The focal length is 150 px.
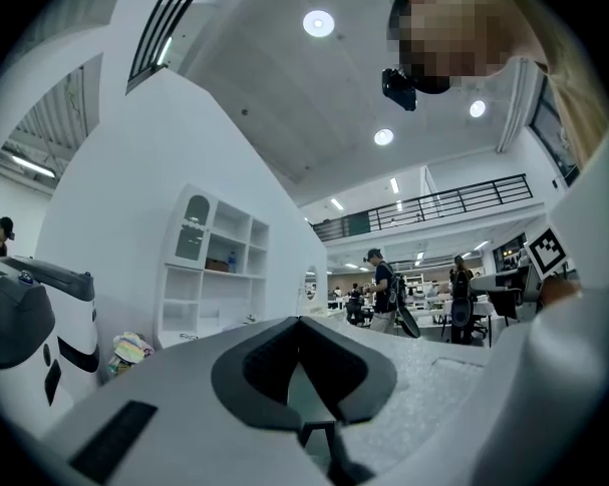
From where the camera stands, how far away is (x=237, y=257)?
4.832ft

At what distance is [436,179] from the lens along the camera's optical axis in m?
3.918

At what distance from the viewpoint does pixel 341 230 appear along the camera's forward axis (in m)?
5.593

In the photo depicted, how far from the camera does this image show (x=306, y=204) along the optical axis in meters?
7.112

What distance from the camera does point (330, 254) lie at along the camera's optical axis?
561.4 centimetres

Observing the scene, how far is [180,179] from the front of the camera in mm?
1173

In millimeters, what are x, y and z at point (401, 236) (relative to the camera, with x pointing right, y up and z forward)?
(2849, 167, 4034)

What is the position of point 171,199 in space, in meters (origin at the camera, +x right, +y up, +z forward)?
(-1.233, 0.397, 1.097)

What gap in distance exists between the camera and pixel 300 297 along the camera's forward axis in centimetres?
239.7

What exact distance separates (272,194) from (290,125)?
3684mm

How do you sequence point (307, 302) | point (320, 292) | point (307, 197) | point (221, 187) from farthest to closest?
point (307, 197) → point (320, 292) → point (307, 302) → point (221, 187)

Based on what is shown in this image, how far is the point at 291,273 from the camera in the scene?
7.608 ft

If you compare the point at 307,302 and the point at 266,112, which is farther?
the point at 266,112

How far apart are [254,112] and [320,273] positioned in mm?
5040

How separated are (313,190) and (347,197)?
1.981 metres

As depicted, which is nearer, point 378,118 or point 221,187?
point 221,187

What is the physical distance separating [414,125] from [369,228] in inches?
157.71

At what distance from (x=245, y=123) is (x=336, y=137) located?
315.8cm

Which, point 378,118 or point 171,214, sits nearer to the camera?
point 171,214

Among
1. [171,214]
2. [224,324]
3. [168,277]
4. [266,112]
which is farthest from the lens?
[266,112]

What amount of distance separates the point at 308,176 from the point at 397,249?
485.5cm

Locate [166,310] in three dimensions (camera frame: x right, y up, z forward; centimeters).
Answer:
(-110.2, -54.8, 89.8)

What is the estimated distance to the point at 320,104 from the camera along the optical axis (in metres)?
3.548
